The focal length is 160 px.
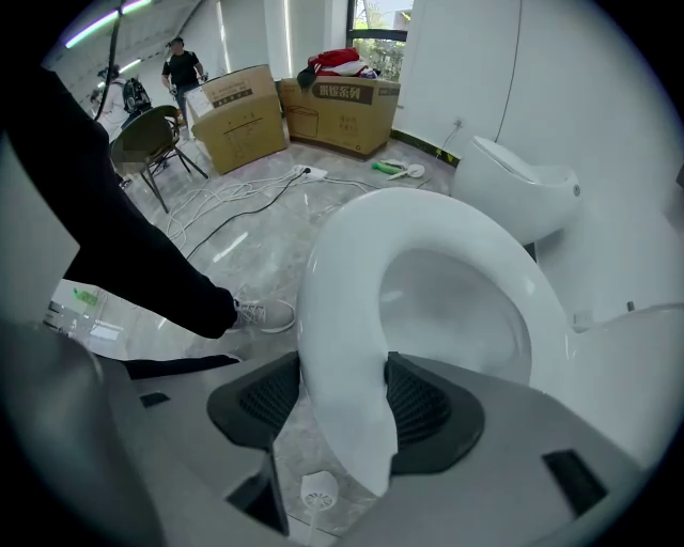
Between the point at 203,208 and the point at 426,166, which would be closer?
the point at 203,208

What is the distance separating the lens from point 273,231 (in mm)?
727

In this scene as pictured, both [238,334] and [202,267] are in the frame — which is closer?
[238,334]

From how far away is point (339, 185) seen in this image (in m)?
0.878

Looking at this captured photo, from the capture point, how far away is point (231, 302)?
0.461m

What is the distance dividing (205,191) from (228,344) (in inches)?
41.32

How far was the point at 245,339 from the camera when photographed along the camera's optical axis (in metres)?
0.531

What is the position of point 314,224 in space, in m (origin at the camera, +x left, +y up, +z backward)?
(0.131, 0.239, -0.752)

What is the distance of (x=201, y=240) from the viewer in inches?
27.07

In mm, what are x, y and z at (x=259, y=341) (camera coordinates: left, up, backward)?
(307, -249, -534)

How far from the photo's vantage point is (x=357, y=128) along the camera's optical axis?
0.826 m

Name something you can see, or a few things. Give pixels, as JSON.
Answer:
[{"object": "toilet seat", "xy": [333, 287]}]

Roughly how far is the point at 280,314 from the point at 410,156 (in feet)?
4.925

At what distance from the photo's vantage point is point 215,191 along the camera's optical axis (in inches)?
33.41

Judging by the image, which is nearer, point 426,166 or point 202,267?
point 202,267

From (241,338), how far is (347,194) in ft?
2.839

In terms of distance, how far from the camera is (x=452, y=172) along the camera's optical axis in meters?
1.082

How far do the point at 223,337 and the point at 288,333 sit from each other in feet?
0.879
